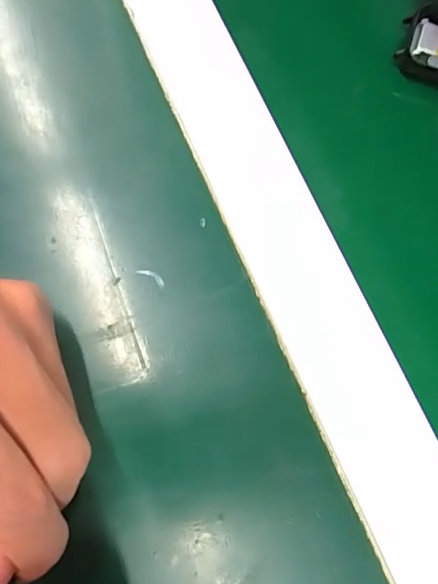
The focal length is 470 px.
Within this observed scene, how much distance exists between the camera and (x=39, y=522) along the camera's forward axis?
0.125 metres

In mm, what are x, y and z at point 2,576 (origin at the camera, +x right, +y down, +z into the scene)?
(-63, 82, 127)

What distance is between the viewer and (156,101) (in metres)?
0.221

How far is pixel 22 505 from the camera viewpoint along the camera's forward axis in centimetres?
12.0

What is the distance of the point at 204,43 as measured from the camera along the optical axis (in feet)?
0.768

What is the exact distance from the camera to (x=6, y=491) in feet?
0.382

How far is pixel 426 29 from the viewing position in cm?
24.2

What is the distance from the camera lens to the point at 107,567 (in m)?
0.163

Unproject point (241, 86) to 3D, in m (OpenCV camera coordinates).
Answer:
(0.010, -0.095, 0.224)

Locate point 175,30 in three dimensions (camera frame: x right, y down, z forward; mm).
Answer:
(-22, -128, 237)

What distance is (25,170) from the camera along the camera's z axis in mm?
211

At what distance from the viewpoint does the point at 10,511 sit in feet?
0.386
